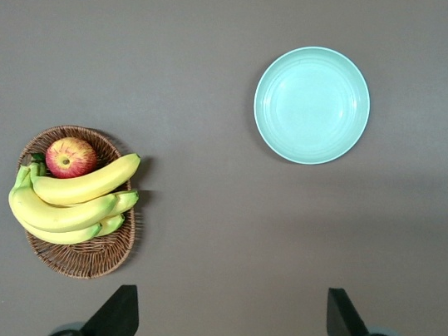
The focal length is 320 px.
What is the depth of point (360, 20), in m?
0.557
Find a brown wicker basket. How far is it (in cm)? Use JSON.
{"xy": [96, 257], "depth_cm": 60.5}
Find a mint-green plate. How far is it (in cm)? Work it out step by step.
Pixel: (312, 93)
Endpoints: (312, 46), (312, 164)
Size in the image = 164 - 46 = 118 px
True size: about 19.9 cm
Distance = focal length * true size / size in the image = 320 * 19.9 / 118 = 54.0 cm
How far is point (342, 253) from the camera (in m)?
0.609
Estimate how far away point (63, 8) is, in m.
0.557
